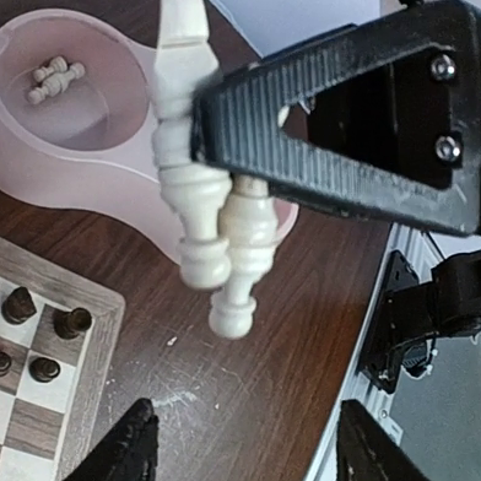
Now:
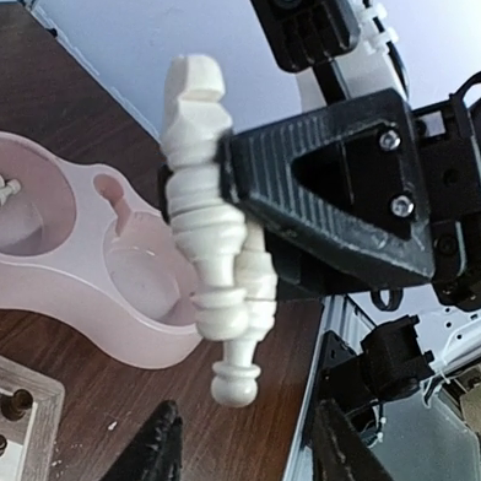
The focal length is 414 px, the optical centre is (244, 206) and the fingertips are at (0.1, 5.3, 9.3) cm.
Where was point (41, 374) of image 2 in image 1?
[99, 285]
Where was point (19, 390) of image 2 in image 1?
[76, 309]
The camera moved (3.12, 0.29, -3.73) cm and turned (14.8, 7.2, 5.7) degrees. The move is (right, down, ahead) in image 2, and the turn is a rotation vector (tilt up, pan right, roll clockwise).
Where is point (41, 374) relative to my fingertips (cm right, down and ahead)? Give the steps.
Match in image 1: (99, 285)
Lens distortion: too large to triangulate
Estimated depth ≈ 25.5 cm
Right of the camera ≈ -14.6 cm
Down from the camera ≈ 12.1 cm
From the fingertips = (right, down, depth) − fingertips = (-14.6, 12.1, 25.5) − (0.1, 5.3, 9.3) = (-14.7, 6.8, 16.2) cm
Between the fingers? no
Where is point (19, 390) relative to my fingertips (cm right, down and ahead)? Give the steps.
Match in image 1: (76, 309)
Lens distortion: too large to triangulate
Estimated depth ≈ 21.1 cm
Right of the camera ≈ -13.9 cm
Down from the camera ≈ 11.3 cm
From the fingertips = (right, down, depth) − fingertips = (-13.9, 11.3, 21.1) − (0.1, 5.3, 9.3) = (-14.0, 6.0, 11.8) cm
Between the fingers? no
